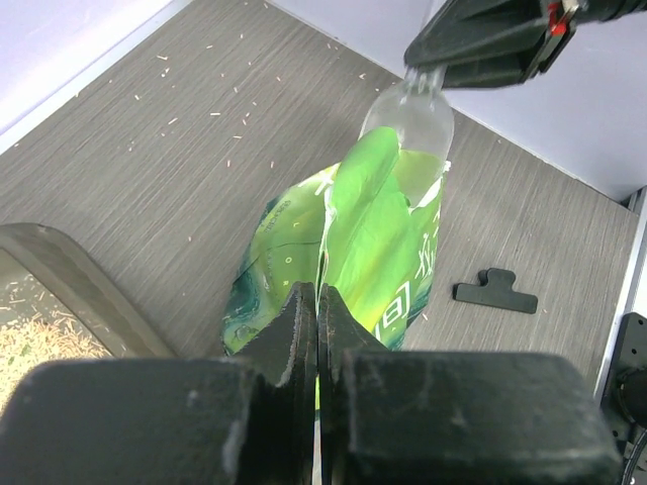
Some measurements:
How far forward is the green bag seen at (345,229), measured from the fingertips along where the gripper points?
3.3 centimeters from the fingertips.
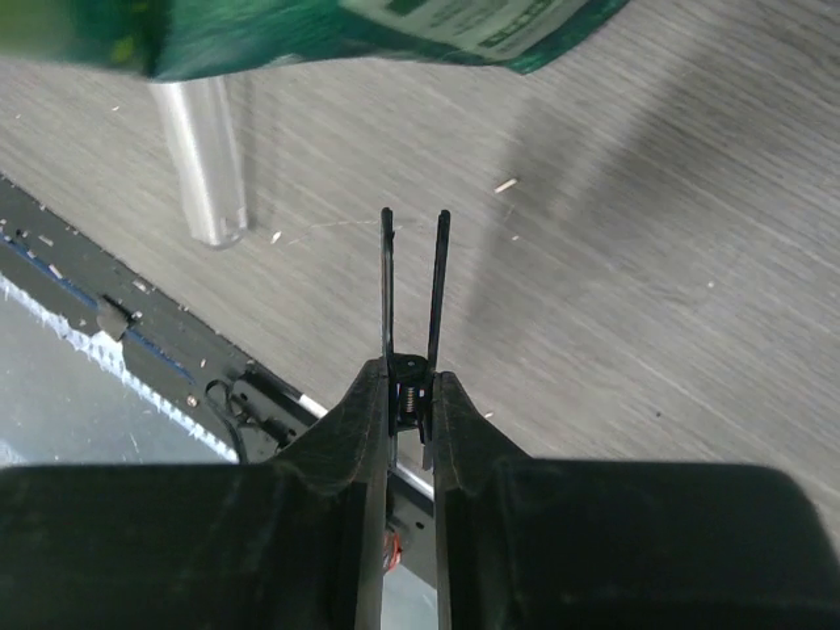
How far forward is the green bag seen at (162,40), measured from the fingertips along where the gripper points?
2.4 centimeters from the fingertips.
